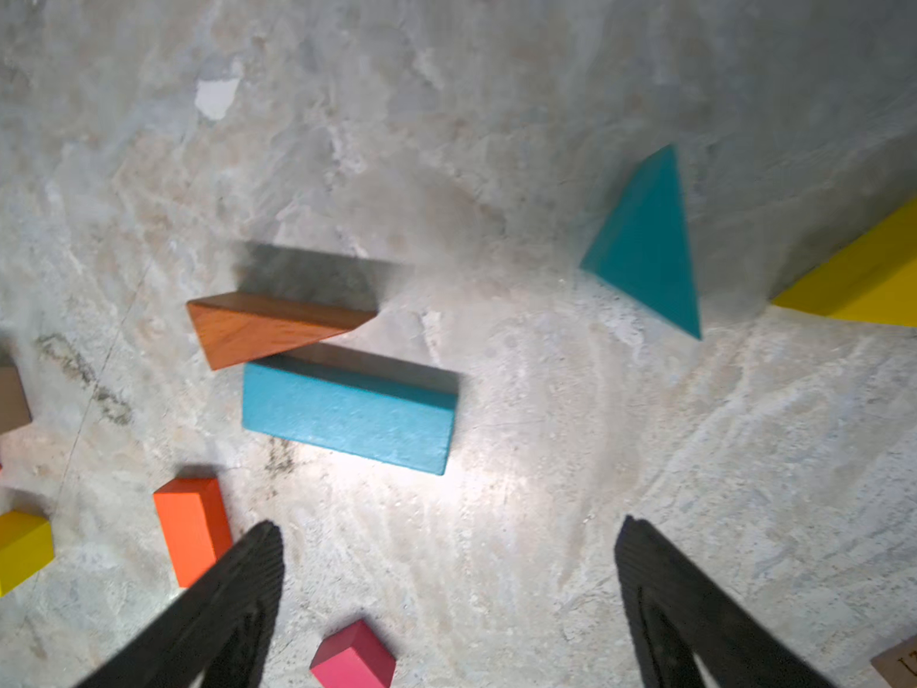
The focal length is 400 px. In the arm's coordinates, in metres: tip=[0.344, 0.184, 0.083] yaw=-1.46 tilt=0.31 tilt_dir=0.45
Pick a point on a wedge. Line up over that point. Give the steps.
Wedge: at (267, 327)
Spot straight below the gripper: (465, 439)
Error right in the image ~ -0.072 m
Error up in the image ~ 0.047 m
Image right, in the arm's axes = (cos(yaw), sin(yaw)) = (cos(-1.46), sin(-1.46)) = (0.111, -0.994)
Image up, in the arm's axes = (-sin(yaw), cos(yaw)) = (0.994, 0.111)
Move = error right * image right + error up * image up = -0.072 * (0.111, -0.994) + 0.047 * (0.994, 0.111) = (0.039, 0.077) m
New position = tip + move = (0.344, 0.184) + (0.039, 0.077) = (0.383, 0.261) m
Distance to move = sqrt(0.039**2 + 0.077**2) = 0.086 m
Already lined up (within 0.02 m)? 0.086 >= 0.02, so no
